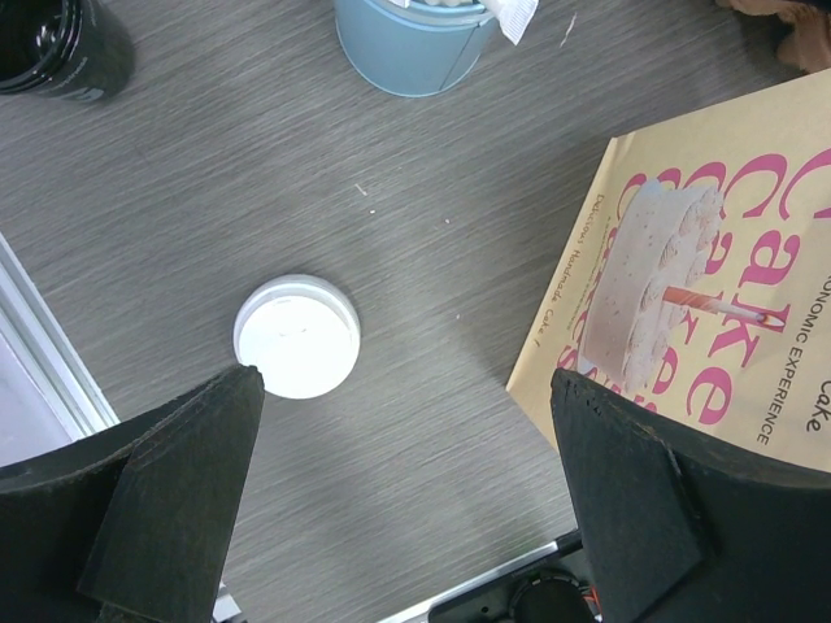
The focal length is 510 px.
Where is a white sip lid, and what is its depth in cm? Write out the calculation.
Position in the image: (295, 327)
Endpoints: (255, 292), (343, 380)
Size in pixels = √((343 − 255)² + (380 − 292)²) = 124 px
Real size ≈ 8.8 cm
Depth = focal length × real size / size in pixels = 510 × 8.8 / 124 = 36.2 cm
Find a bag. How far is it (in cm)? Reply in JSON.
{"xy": [688, 301], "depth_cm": 22.8}
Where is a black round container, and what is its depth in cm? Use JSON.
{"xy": [65, 48], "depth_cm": 25.4}
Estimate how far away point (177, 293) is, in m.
0.373
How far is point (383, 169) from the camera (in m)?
0.369
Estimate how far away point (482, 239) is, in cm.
38.4
